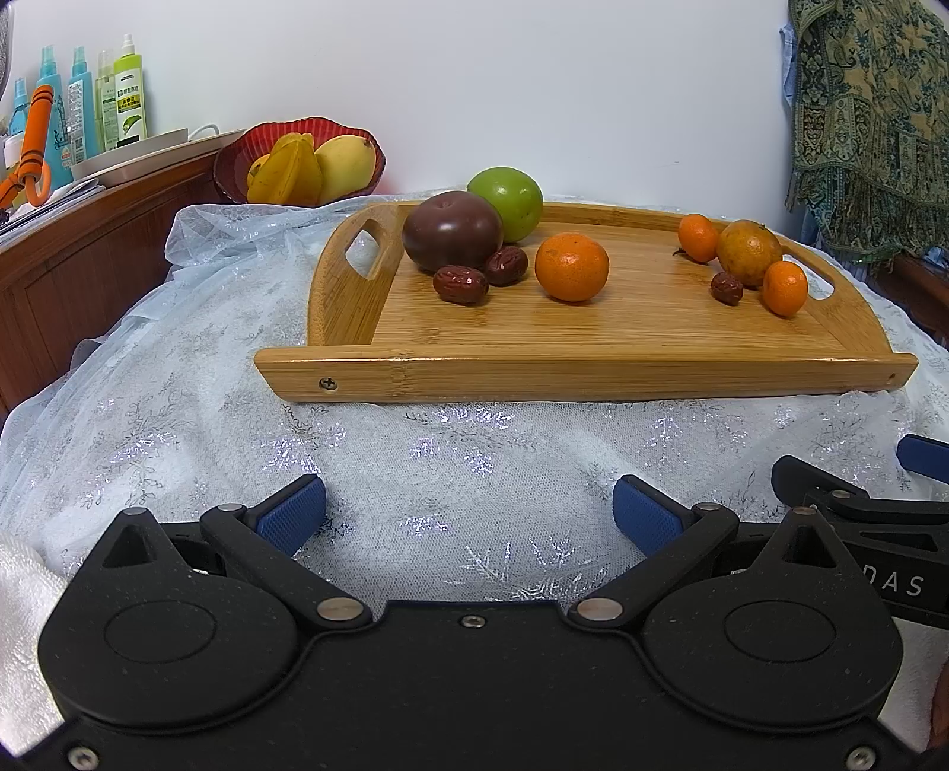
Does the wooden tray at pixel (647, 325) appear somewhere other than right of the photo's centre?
no
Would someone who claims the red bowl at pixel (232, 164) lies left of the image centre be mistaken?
no
